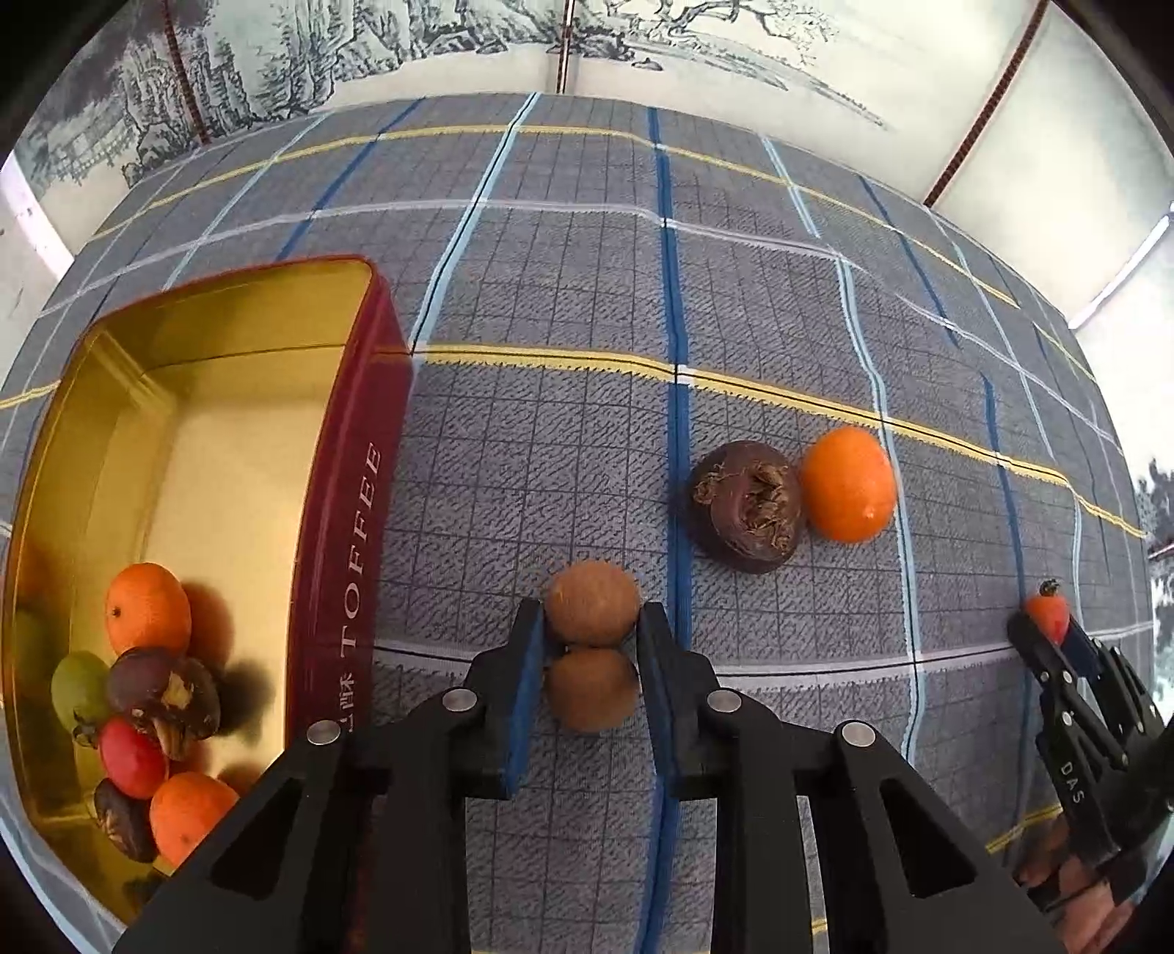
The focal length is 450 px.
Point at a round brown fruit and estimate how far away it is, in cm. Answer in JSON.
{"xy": [593, 597], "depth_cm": 11.1}
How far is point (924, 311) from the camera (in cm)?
22.0
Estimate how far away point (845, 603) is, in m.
0.143
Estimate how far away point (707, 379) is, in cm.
16.9
